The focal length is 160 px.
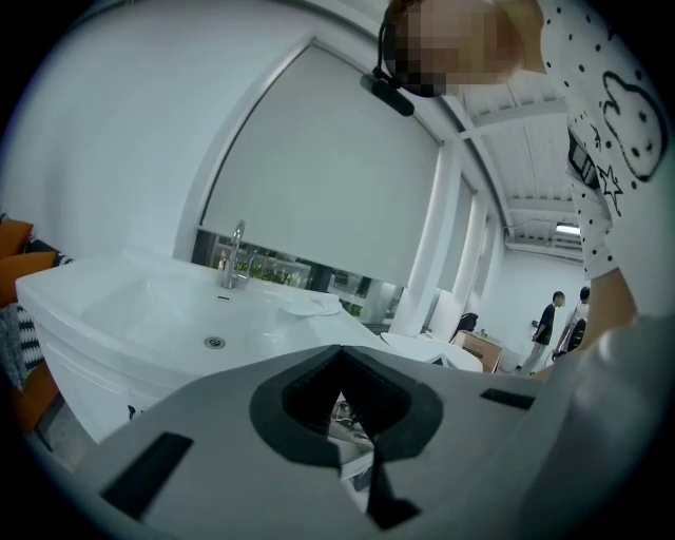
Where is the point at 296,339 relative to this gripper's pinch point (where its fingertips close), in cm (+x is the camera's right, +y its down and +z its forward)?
(-15.3, 19.1, 39.6)

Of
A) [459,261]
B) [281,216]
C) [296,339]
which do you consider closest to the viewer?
[296,339]

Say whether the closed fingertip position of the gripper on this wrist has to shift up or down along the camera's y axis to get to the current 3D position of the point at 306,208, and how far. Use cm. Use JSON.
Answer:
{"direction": "up", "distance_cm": 37.4}

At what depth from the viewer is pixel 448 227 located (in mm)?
1228

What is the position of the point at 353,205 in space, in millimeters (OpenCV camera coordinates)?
(89, -387, 945)

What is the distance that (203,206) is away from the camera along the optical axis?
0.591 metres

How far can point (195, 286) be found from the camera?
1.449ft

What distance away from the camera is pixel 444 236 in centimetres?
121.3

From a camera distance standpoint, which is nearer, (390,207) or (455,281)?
(390,207)

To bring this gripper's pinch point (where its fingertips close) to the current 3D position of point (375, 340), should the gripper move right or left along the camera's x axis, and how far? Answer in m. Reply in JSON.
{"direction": "right", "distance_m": 0.116}

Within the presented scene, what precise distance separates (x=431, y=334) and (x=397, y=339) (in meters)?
1.101

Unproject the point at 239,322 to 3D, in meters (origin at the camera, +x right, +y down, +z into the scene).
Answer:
(-0.352, 0.194, 0.493)

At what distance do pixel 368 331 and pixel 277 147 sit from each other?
97.3 cm

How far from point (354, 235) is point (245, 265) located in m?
0.743

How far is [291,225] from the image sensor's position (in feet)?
2.643

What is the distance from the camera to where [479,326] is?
2.228 metres

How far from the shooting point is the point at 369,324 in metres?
1.556

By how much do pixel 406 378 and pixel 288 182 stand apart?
89.7 centimetres

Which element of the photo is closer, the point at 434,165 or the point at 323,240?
the point at 323,240

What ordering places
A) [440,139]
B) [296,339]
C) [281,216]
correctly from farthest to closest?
[440,139]
[281,216]
[296,339]

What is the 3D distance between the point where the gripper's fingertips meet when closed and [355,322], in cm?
54.5

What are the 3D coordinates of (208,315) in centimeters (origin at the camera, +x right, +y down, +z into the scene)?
(-44.7, 16.5, 43.9)

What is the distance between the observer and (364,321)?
1606 millimetres

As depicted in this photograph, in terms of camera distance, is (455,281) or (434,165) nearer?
(434,165)

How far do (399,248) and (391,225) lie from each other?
0.197m

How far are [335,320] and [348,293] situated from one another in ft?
3.090

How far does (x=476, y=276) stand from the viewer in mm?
2135
